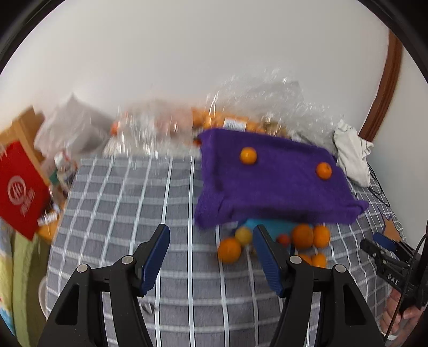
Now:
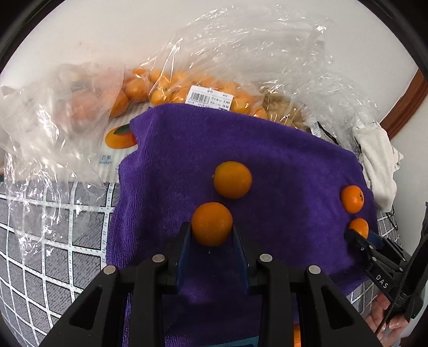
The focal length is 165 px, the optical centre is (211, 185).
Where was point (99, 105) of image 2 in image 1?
[181, 124]
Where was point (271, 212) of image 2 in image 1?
[270, 173]
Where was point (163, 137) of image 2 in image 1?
[218, 140]
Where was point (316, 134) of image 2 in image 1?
[295, 140]
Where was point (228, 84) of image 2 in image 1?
[243, 118]
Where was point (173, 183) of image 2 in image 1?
[223, 158]
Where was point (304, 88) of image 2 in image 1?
[287, 114]
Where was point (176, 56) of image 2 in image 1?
[216, 103]
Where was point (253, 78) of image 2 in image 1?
[256, 113]
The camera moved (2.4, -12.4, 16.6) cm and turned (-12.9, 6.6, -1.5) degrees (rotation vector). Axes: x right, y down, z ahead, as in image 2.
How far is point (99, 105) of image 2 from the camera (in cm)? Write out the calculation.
Same point in image 1: (181, 124)
Lens distortion: too large to triangulate
Estimated depth ≈ 13.5 cm
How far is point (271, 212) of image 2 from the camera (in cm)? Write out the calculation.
Same point in image 1: (270, 173)
Lens distortion: too large to triangulate
Estimated depth ≈ 16.1 cm
